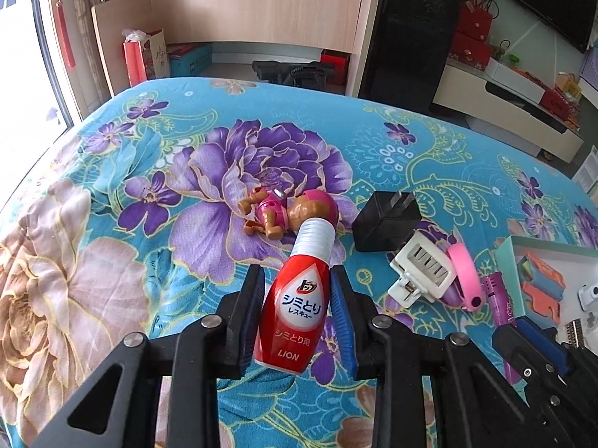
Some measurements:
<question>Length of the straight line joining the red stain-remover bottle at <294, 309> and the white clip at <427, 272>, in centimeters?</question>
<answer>About 13.2 centimeters</answer>
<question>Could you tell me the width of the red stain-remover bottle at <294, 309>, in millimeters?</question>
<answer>About 26 millimeters</answer>
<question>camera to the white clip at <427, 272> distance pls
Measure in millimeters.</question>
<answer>About 182 millimeters</answer>
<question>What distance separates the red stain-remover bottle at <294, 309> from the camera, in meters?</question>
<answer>About 0.102 meters</answer>
